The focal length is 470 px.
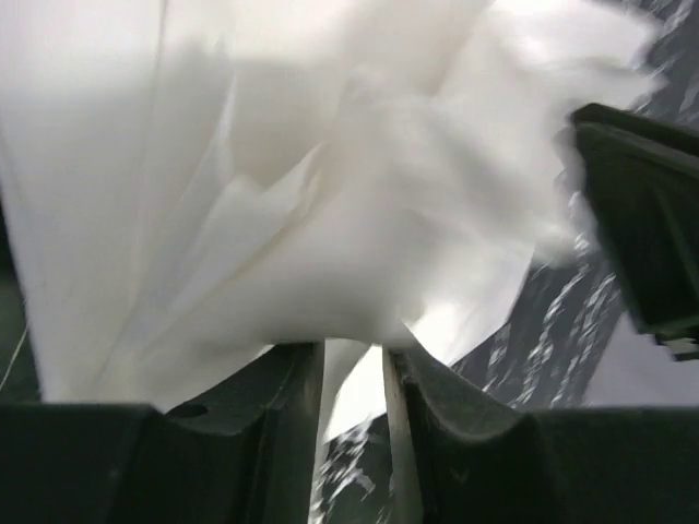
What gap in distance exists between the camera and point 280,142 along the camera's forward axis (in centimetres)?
17.4

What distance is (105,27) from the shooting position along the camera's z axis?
0.122 metres

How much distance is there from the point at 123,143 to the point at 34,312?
6.1 cm

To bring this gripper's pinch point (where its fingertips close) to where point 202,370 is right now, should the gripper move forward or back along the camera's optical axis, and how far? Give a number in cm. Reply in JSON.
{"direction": "forward", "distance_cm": 3.8}

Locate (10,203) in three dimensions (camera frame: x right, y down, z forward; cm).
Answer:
(-9.4, -1.6, 13.1)

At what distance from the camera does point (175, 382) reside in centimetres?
18.6

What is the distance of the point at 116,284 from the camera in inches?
6.24

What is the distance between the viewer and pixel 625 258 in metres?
0.177

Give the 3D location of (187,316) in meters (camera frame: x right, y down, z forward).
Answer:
(-0.060, 0.020, 0.175)

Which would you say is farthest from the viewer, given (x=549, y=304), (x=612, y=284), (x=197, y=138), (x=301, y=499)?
(x=612, y=284)

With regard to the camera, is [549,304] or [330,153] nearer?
[330,153]

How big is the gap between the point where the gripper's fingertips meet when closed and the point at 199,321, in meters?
0.062

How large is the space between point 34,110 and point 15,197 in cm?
2.5

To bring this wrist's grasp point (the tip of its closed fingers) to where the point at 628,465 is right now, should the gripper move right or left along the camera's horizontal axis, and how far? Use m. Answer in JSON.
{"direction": "right", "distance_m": 0.018}

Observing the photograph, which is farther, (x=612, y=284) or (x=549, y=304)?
(x=612, y=284)

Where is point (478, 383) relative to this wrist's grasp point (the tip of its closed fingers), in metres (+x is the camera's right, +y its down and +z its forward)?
(0.113, 0.088, 0.262)

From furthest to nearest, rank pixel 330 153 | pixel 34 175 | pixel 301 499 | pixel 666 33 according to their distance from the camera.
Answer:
pixel 666 33
pixel 330 153
pixel 34 175
pixel 301 499

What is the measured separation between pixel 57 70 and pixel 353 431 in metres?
0.257

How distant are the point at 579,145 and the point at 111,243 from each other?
16.5 cm

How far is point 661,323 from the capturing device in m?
0.176

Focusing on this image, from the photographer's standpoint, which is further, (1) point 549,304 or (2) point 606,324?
(2) point 606,324

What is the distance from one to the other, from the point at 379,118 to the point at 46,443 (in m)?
0.176

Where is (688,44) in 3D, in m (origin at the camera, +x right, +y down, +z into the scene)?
(0.285, -0.183, 0.388)

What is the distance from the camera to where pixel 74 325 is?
0.158 metres

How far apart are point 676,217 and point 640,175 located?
2.0 cm

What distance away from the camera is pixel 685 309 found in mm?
171

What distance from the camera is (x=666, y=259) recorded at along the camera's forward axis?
0.170m
